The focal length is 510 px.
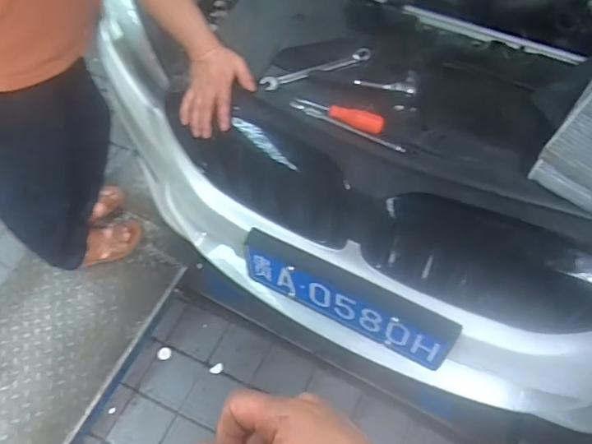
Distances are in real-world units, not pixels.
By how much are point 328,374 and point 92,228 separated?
2.816 feet

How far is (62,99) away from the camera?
42.12 inches

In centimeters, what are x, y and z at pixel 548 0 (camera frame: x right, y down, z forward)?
(52.3, -46.0, 106.1)

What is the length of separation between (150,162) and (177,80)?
1.028 ft

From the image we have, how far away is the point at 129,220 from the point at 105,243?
116 millimetres

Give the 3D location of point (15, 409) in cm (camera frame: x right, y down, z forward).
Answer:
(-78.3, 52.4, 142.6)

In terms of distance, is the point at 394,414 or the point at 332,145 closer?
the point at 332,145

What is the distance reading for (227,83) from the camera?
92.1cm

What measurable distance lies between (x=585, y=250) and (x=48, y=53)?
3.109 ft

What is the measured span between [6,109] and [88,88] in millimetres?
253

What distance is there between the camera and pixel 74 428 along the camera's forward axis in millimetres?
1403

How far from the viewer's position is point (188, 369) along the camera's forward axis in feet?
5.07

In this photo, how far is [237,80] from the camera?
0.92 metres

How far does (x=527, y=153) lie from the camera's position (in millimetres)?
788

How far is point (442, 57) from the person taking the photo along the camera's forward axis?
3.043 feet

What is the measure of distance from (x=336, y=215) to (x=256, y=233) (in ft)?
0.67

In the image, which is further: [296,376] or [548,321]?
[296,376]

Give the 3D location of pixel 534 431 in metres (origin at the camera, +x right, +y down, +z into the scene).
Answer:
(0.578, 0.508, 1.240)

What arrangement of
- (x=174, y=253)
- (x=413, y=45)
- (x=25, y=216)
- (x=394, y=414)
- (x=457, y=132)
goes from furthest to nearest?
(x=174, y=253) > (x=394, y=414) > (x=25, y=216) > (x=413, y=45) > (x=457, y=132)

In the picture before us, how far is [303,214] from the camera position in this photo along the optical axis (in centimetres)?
98.0

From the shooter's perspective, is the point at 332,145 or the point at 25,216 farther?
the point at 25,216

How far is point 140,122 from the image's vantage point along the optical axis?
1.23 metres

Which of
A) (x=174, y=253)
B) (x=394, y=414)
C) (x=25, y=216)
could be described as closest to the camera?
(x=25, y=216)
